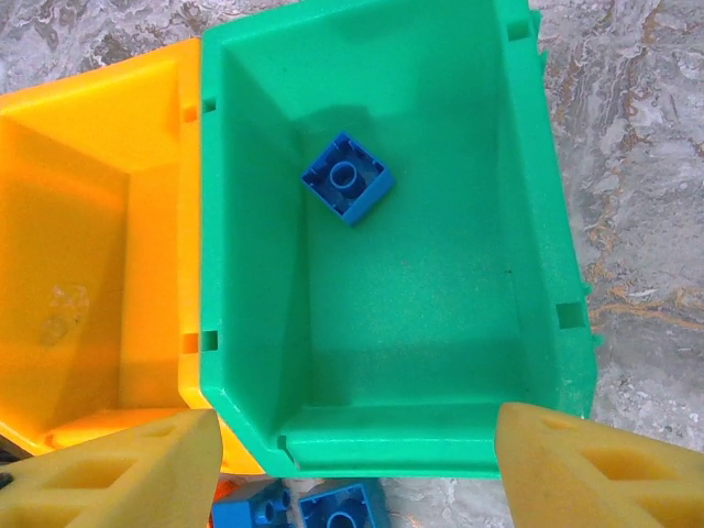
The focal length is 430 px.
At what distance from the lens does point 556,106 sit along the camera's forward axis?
0.202 metres

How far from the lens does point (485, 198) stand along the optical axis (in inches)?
7.91

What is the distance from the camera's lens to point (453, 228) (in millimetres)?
204

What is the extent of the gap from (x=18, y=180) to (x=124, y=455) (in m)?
0.195

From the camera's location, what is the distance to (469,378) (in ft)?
0.626

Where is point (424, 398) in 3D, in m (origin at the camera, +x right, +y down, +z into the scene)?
(0.032, 0.061, 0.194)

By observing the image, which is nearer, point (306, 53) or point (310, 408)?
point (306, 53)

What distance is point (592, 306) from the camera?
18.4 centimetres

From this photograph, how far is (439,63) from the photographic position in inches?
7.16

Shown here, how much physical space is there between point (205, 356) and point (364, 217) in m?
0.107

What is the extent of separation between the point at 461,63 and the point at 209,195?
0.118m

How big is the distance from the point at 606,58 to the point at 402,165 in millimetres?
106

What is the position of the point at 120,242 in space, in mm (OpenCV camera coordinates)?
(-141, -13, 257)

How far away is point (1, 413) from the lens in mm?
186

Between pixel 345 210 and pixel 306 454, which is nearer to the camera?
pixel 306 454

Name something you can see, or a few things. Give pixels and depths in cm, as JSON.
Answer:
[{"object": "green bin", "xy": [528, 165], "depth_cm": 12.6}, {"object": "sorted blue brick", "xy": [348, 176], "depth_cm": 20.9}]

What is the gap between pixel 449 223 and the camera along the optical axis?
8.05 inches
